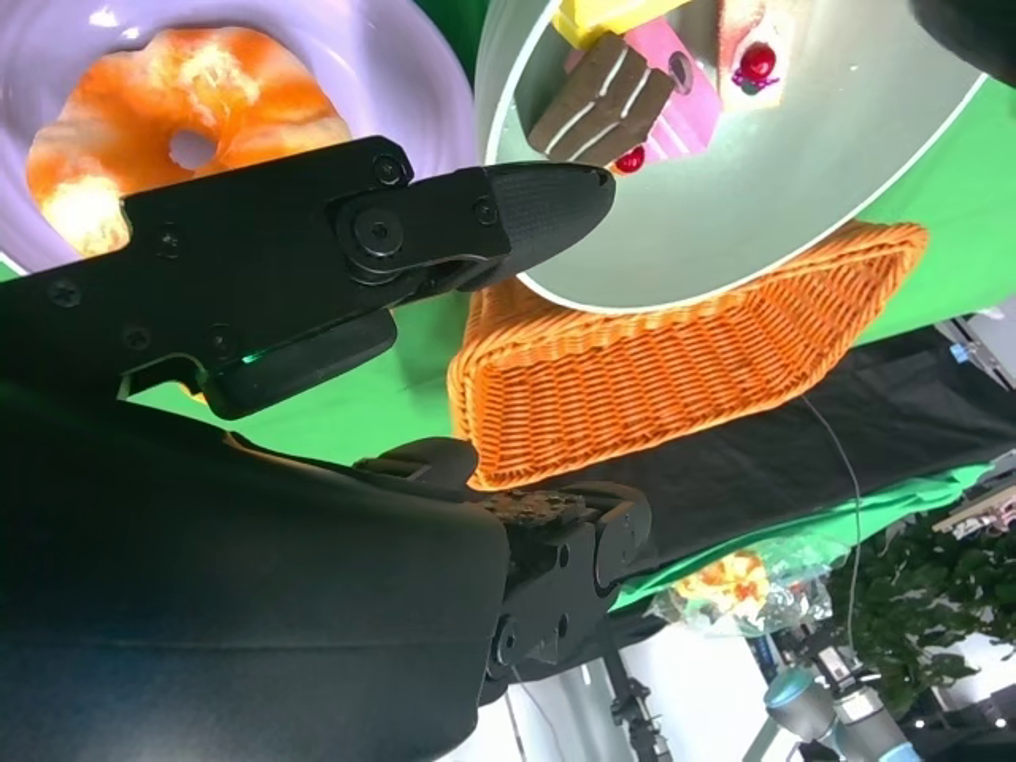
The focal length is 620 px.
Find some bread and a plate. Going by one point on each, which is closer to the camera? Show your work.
Bread: pixel (175, 119), depth ~ 21.3 cm
Plate: pixel (381, 64), depth ~ 23.8 cm
Compare the depths: 21.3 < 23.8
Closer: bread
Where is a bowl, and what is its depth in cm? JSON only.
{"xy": [794, 207], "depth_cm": 29.0}
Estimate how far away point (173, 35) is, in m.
0.204
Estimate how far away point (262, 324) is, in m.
0.075
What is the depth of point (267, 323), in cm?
7.5
